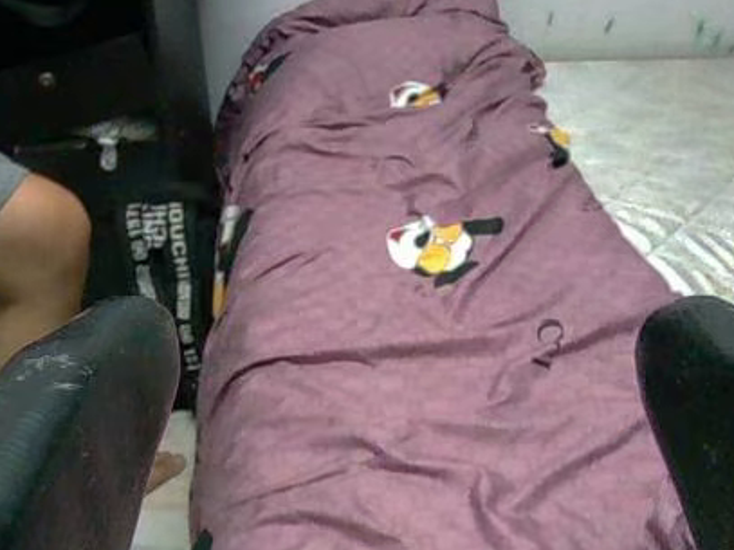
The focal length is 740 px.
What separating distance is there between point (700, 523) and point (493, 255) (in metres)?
0.698

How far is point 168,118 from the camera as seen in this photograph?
1098 millimetres

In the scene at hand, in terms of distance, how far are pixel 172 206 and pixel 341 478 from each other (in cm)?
70.7

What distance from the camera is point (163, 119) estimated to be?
109.9cm

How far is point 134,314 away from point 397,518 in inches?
17.20

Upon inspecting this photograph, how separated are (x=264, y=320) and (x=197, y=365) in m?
0.470

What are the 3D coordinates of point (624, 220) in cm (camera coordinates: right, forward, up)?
(31.0, 88.4, 6.4)

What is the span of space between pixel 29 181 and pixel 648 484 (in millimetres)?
644

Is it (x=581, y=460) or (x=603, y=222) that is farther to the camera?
(x=603, y=222)

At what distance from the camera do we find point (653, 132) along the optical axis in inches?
44.44

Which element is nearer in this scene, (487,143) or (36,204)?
(36,204)

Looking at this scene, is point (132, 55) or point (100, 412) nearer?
point (100, 412)

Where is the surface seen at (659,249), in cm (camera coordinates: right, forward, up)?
(33.0, 82.9, 2.8)

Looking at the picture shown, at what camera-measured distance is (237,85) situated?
134.0 cm

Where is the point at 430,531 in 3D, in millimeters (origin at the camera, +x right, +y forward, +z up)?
(42, 484, -171)

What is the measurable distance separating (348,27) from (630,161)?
20.88 inches

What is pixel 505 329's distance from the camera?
0.664 m

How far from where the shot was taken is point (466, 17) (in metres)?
1.303

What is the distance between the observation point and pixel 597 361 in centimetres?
62.7

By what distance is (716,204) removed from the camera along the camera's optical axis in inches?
36.20

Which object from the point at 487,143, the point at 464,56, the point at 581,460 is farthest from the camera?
the point at 464,56

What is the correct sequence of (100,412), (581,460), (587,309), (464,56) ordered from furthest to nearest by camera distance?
(464,56) → (587,309) → (581,460) → (100,412)

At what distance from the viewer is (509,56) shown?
1.244m
